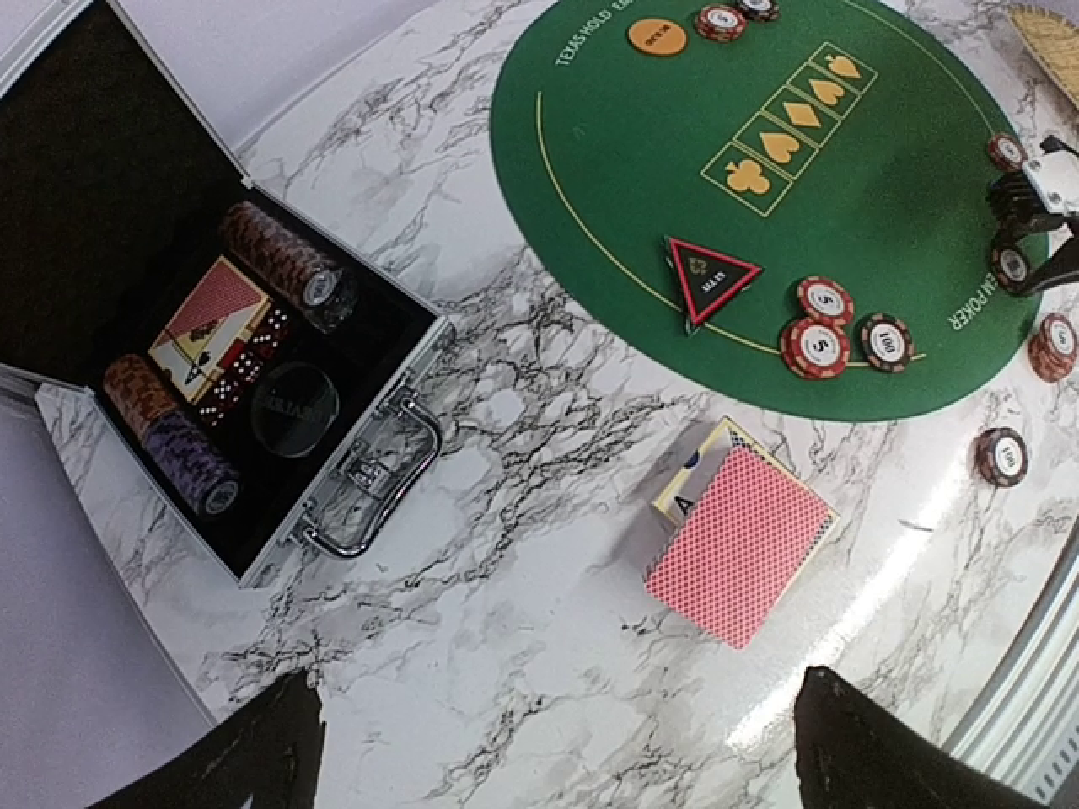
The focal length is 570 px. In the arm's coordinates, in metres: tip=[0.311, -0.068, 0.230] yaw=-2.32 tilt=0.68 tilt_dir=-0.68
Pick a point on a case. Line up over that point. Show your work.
Case: at (122, 184)
Going straight down, the gripper lands at: (580, 606)
Offset right in the image ≈ -0.261 m
Offset up in the image ≈ 0.230 m
Image right, in the arm's axes = (cos(yaw), sin(yaw)) = (cos(-2.32), sin(-2.32)) = (-0.681, -0.732)
Image up, in the arm's axes = (-sin(yaw), cos(yaw)) = (0.732, -0.681)
Move = offset right × image right + offset up × image up = -0.261 × (-0.681, -0.732) + 0.230 × (0.732, -0.681) = (0.346, 0.034) m
Target = tip + move = (0.311, -0.068) + (0.346, 0.034) = (0.657, -0.034) m
Length of the move = √(0.346² + 0.034²) = 0.348 m
Already lined up (within 0.02 m)? 0.348 ≥ 0.02, so no
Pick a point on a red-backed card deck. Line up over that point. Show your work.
Red-backed card deck: at (747, 538)
Going straight down, the gripper lands at: (580, 606)
Offset right in the image ≈ 0.088 m
Offset up in the image ≈ 0.034 m
Image right, in the arm's axes = (cos(yaw), sin(yaw)) = (cos(-2.32), sin(-2.32)) = (-0.681, -0.732)
Image up, in the arm's axes = (-sin(yaw), cos(yaw)) = (0.732, -0.681)
Move = offset right × image right + offset up × image up = 0.088 × (-0.681, -0.732) + 0.034 × (0.732, -0.681) = (-0.035, -0.088) m
Target = tip + move = (0.311, -0.068) + (-0.035, -0.088) = (0.276, -0.156) m
Length of the move = √((-0.035)² + (-0.088)²) = 0.095 m
Already lined up (within 0.02 m)? 0.095 ≥ 0.02, so no
